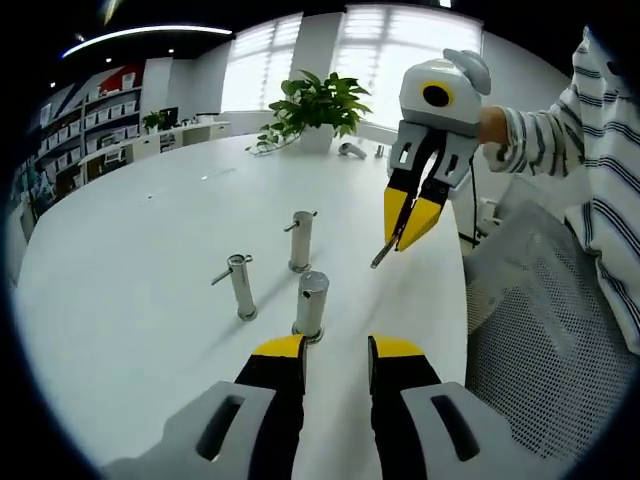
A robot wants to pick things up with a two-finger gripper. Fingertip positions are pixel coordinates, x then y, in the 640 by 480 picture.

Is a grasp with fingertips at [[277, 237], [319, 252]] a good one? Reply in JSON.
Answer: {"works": true}

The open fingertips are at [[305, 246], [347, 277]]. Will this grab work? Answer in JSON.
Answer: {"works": false, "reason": "finger_hits_object"}

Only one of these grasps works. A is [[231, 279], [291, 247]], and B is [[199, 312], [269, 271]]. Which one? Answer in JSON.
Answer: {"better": "B", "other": "finger_hits_object"}

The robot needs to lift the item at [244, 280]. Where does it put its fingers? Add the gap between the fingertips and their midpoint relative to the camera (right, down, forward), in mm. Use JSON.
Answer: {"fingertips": [[225, 279], [259, 300]], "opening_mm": 38, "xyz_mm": [-73, 36, 152]}

